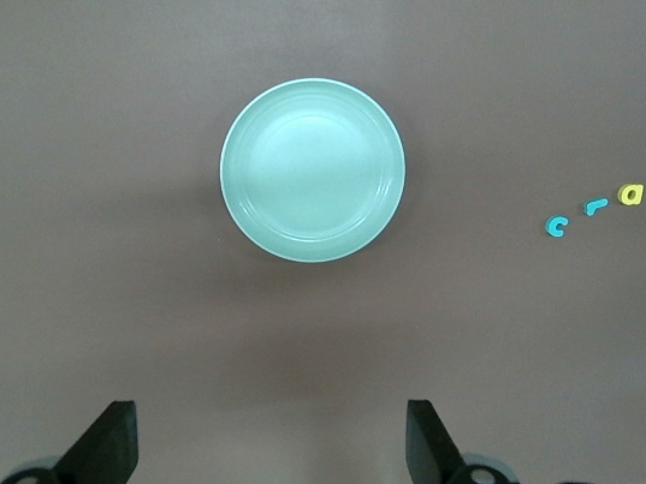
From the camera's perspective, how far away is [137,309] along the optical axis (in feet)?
1.783

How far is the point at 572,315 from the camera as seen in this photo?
1.986 ft

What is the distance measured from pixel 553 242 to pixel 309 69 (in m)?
0.355

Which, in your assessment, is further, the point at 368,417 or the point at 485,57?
the point at 368,417

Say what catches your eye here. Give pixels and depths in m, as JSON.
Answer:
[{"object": "green plate", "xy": [310, 171], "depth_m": 0.513}]

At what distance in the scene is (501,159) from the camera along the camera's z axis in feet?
1.759

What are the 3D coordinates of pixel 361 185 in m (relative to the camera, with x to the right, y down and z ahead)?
(0.042, -0.063, 0.522)

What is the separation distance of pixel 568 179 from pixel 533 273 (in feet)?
0.389

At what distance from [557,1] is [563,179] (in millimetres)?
192

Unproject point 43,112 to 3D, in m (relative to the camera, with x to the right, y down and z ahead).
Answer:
(-0.293, -0.136, 0.470)

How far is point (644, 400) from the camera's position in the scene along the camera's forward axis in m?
0.656

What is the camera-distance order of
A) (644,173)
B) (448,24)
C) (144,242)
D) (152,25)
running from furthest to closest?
(644,173) → (144,242) → (448,24) → (152,25)

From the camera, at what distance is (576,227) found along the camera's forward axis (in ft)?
1.871

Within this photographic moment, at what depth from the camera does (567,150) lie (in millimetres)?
542

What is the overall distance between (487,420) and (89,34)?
669 mm

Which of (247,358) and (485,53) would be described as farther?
(247,358)

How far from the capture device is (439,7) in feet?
1.583

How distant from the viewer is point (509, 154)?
536 mm
